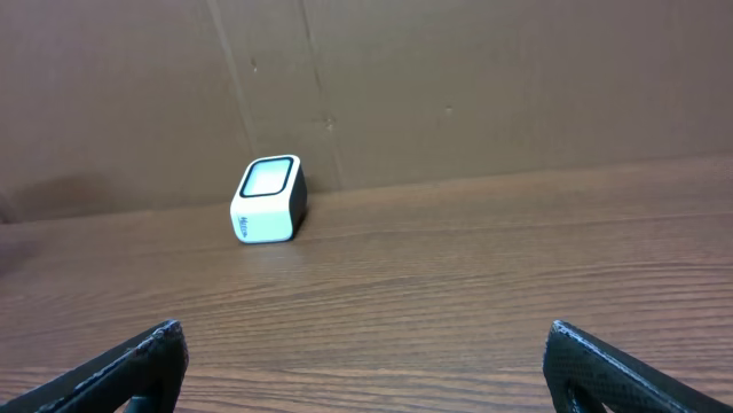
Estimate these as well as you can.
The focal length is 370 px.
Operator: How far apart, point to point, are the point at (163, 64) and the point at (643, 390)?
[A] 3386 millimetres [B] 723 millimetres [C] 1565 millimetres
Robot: B
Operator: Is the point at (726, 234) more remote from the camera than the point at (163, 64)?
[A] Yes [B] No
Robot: B
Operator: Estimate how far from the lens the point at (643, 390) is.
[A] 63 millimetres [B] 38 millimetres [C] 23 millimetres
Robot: A
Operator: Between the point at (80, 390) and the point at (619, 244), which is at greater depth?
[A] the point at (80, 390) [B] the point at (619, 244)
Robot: B
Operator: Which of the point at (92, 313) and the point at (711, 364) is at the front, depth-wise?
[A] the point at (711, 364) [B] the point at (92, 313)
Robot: A
